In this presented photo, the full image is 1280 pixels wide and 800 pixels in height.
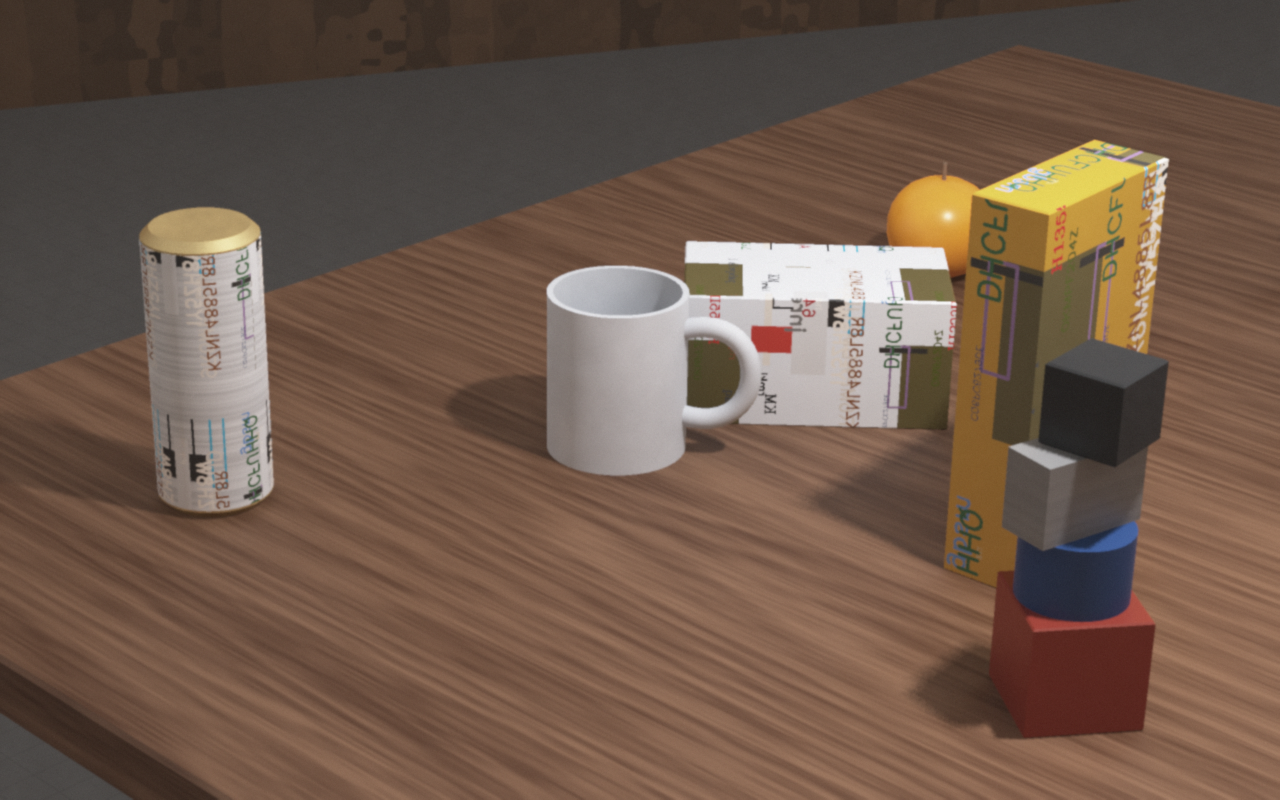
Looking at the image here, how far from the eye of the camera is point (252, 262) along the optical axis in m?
1.067

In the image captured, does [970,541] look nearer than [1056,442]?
No

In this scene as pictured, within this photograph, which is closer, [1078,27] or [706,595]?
[706,595]

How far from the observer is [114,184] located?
147.36 inches

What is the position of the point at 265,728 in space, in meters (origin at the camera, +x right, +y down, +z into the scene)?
(-0.146, 0.128, 0.941)

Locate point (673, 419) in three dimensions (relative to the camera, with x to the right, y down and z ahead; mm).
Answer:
(16, 9, 1155)

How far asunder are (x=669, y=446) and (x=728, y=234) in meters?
0.326

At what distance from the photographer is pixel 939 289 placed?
1192 mm

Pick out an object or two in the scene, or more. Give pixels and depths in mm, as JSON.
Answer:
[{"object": "box", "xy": [826, 332], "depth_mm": 1185}]

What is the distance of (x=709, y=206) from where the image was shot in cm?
150.4

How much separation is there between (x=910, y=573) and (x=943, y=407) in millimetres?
155

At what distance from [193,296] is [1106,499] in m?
0.405

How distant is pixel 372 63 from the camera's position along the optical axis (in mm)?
4302

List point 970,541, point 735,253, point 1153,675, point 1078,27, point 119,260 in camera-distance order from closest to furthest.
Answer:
point 1153,675
point 970,541
point 735,253
point 119,260
point 1078,27

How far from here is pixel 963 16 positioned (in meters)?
4.726

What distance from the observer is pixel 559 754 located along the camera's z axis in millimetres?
927

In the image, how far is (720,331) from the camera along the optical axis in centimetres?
114.0

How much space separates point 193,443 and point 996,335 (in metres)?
0.361
